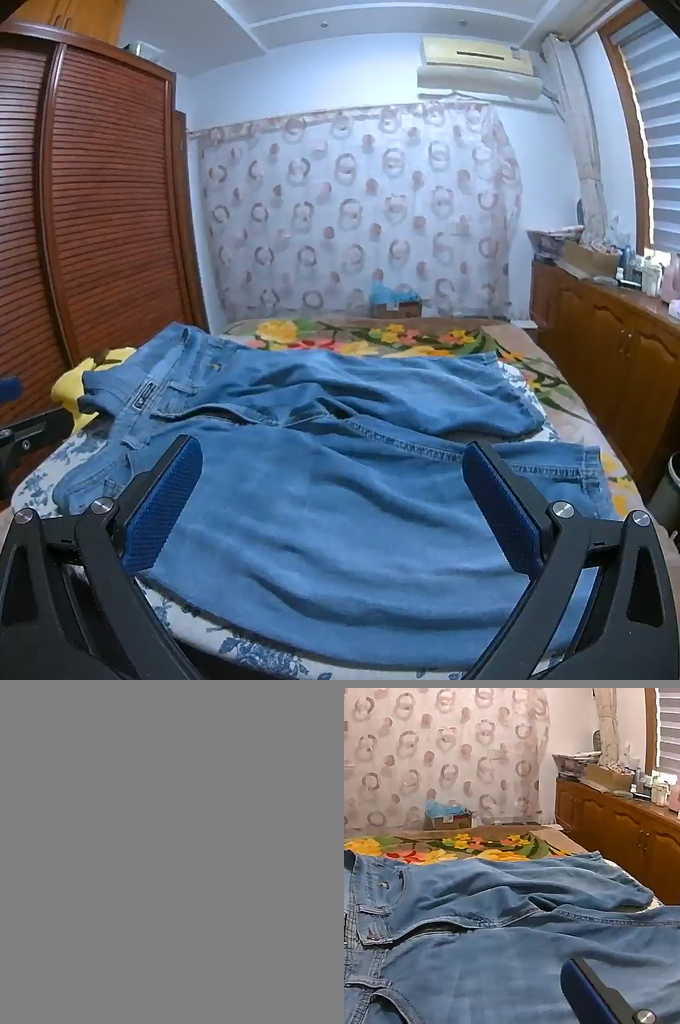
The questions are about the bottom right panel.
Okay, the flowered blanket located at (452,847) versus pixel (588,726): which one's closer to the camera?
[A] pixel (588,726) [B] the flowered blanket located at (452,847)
[B] the flowered blanket located at (452,847)
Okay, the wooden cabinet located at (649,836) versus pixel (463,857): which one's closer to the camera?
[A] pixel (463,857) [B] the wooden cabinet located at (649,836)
[A] pixel (463,857)
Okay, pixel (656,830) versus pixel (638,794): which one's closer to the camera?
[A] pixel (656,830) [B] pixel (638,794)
[A] pixel (656,830)
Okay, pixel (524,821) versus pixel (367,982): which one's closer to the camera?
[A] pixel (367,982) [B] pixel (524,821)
[A] pixel (367,982)
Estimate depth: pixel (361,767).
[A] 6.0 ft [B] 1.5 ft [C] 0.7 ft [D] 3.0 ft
[A] 6.0 ft
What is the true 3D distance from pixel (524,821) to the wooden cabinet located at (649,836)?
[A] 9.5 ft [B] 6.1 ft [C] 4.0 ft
[C] 4.0 ft
